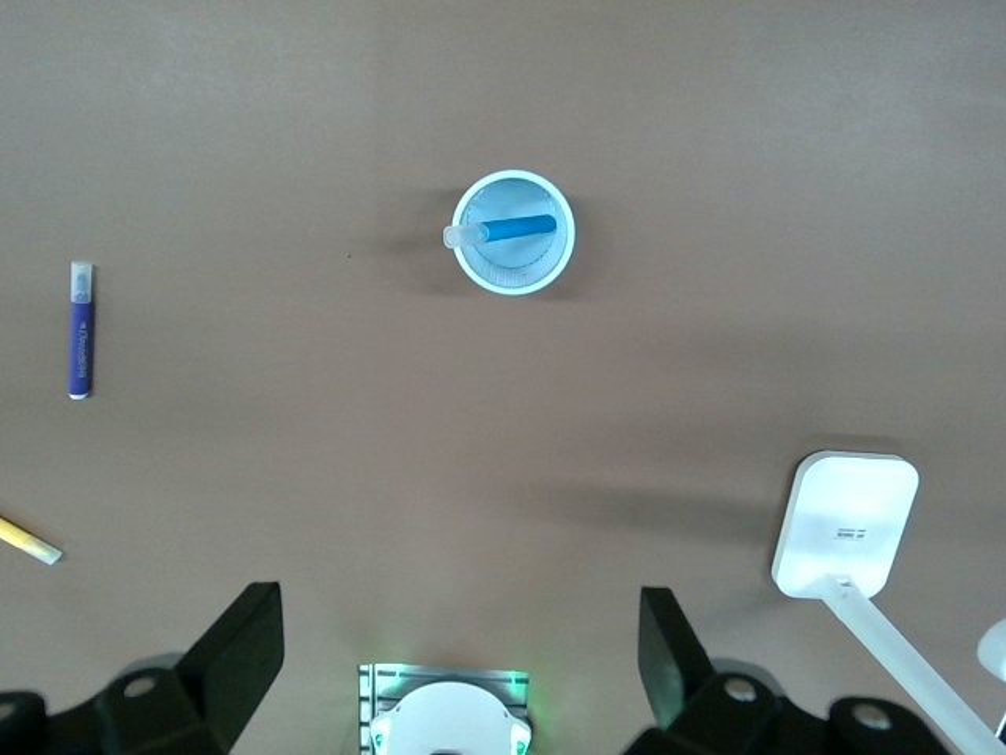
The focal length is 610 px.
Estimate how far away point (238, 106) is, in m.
0.503
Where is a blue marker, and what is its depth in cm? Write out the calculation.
Location: (82, 307)
Edge pixels: (79, 398), (83, 263)
Apparent size = √((83 - 79)² + (398 - 263)²) = 135 px
Real size ≈ 13.0 cm
Depth = focal length × real size / apparent size = 610 × 13.0 / 135 = 58.7 cm
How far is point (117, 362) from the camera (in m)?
0.575
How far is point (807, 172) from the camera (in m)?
0.522
